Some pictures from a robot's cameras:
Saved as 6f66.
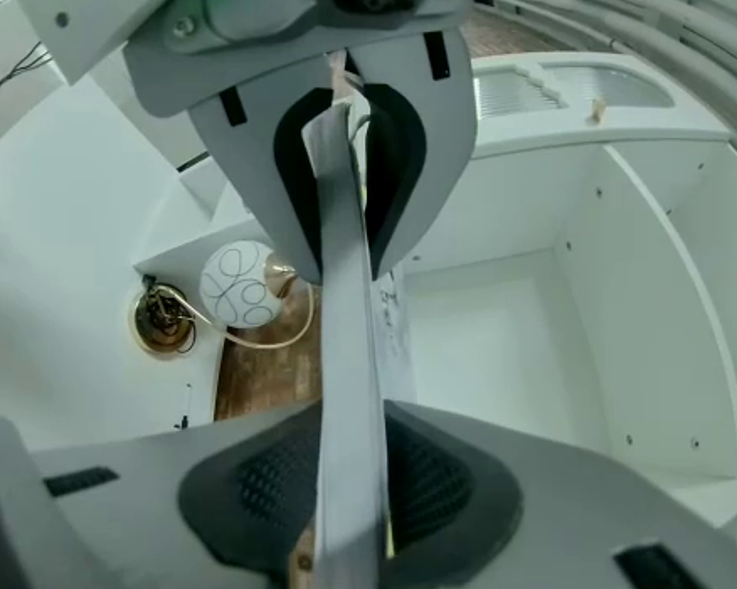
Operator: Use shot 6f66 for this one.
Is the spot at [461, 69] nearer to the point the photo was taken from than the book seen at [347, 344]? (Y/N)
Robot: Y
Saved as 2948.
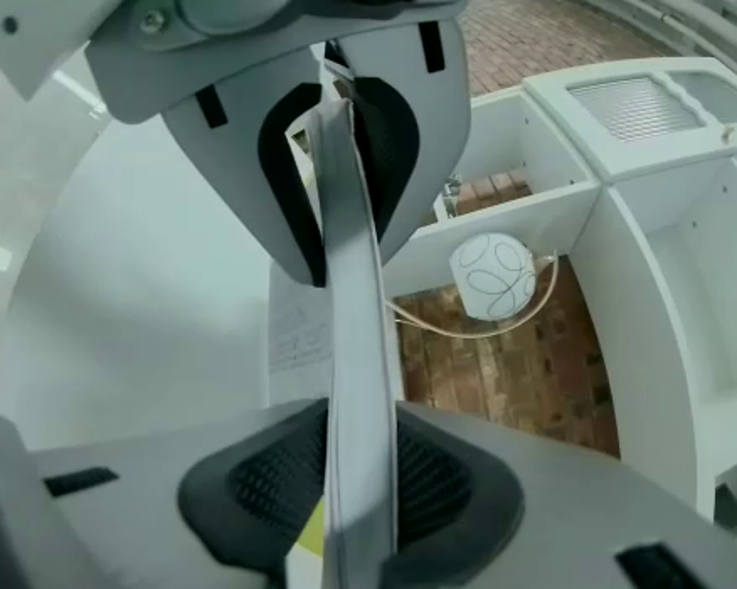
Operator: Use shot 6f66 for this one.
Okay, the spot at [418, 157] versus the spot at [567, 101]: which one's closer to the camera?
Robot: the spot at [418, 157]
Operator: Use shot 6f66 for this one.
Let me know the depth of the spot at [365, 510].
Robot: around 0.077 meters
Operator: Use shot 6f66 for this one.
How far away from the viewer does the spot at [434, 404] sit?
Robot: around 0.387 meters
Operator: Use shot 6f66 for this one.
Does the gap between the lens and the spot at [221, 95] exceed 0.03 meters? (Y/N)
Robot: Y
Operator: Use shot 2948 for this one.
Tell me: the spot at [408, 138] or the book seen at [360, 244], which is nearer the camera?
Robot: the spot at [408, 138]
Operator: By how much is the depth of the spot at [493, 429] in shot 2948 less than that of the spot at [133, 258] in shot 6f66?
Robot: 0.336 meters
